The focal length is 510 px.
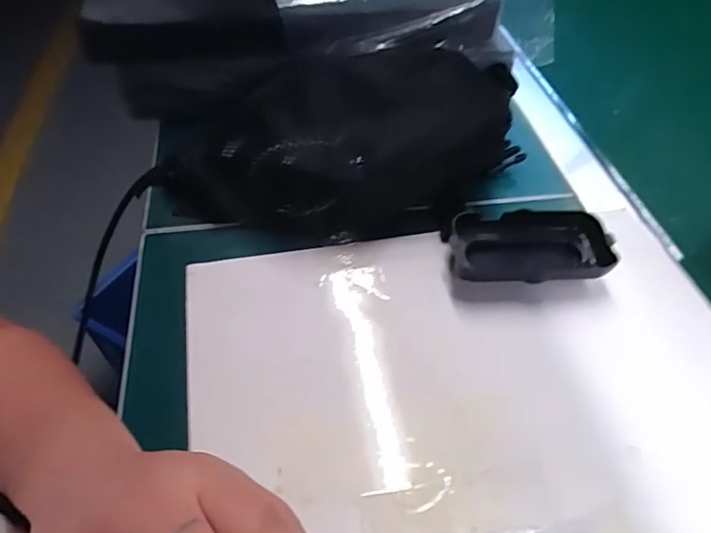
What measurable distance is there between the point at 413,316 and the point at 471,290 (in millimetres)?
44

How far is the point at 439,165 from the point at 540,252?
99mm

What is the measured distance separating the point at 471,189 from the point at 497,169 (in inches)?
1.74

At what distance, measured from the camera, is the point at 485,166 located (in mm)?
419

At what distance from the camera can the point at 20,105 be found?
514 millimetres

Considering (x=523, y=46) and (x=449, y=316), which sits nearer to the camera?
(x=449, y=316)

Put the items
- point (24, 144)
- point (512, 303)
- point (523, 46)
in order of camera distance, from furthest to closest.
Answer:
point (24, 144) → point (523, 46) → point (512, 303)

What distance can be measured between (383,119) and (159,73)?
194 mm

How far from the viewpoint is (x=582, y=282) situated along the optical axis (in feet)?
1.168

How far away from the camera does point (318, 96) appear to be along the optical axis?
38.8cm

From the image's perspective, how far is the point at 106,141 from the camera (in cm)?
50.0

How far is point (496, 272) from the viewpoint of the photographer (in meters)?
0.356

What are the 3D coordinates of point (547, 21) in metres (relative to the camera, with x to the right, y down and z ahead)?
(0.168, -0.214, 0.446)

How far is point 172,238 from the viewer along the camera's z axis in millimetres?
382

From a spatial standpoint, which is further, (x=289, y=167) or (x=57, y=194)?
(x=57, y=194)

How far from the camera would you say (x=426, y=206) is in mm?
397

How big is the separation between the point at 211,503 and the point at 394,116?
28.9cm

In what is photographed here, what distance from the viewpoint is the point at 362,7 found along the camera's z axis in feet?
1.393

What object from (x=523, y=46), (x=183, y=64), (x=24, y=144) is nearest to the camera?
(x=183, y=64)

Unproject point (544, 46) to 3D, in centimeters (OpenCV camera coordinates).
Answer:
(17.2, -20.1, 46.5)

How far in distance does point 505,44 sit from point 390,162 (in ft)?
0.644

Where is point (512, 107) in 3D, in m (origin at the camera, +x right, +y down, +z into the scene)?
(0.141, -0.143, 0.458)

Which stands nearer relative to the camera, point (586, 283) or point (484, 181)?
point (586, 283)
